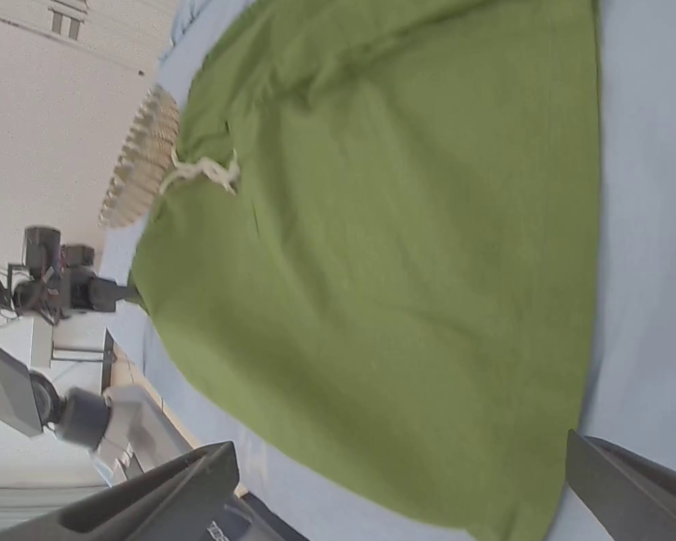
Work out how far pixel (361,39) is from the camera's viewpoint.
0.209 m or so.
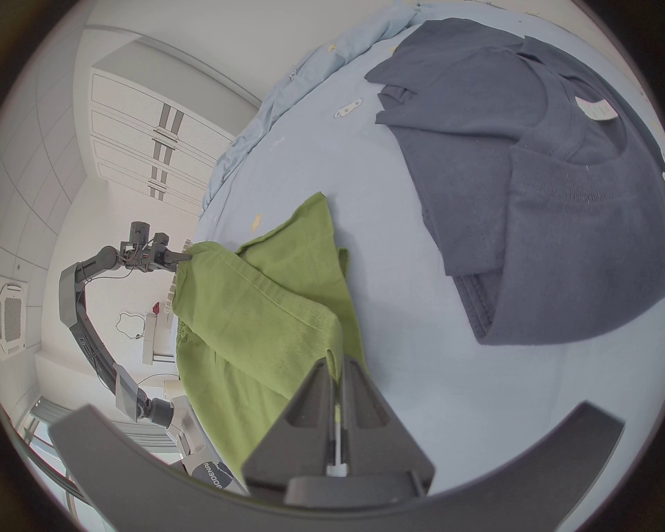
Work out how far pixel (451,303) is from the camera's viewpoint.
0.083 m or so.
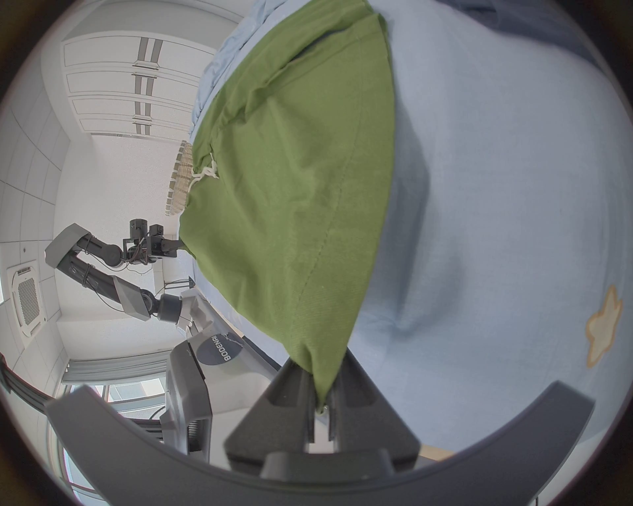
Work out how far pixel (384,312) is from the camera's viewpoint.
0.088 m or so.
